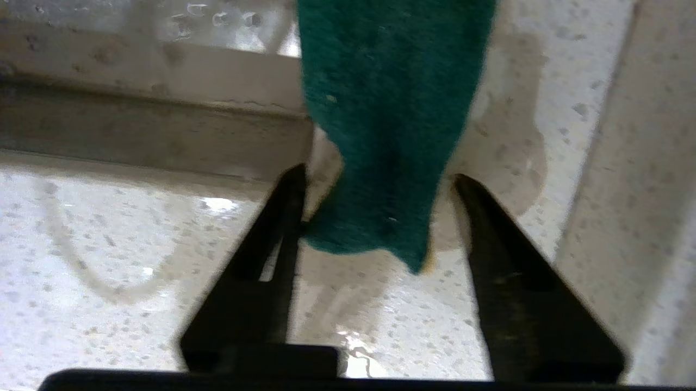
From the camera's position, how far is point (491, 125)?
0.136 metres

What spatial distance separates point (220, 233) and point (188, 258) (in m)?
0.016

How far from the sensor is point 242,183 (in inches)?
5.08

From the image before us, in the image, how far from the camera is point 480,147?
0.138 metres

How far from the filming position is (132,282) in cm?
13.4

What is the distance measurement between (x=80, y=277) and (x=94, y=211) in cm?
2.7

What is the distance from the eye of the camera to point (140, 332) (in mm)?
139

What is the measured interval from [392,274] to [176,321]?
8.8 centimetres

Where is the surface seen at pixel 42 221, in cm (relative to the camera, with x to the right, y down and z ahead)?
(-11.5, 0.9, 12.9)

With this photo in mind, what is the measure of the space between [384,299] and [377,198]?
56 millimetres

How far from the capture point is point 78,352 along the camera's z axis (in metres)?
0.140

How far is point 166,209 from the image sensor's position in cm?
12.9

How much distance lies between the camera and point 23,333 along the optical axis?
136mm

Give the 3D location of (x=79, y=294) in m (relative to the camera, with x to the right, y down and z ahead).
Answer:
(-0.104, 0.038, 0.134)

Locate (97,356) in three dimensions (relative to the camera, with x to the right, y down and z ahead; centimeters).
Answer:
(-10.2, 6.5, 14.1)

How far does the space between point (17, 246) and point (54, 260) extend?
14 millimetres

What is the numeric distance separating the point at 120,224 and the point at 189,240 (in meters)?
0.026

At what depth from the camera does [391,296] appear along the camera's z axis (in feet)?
0.471
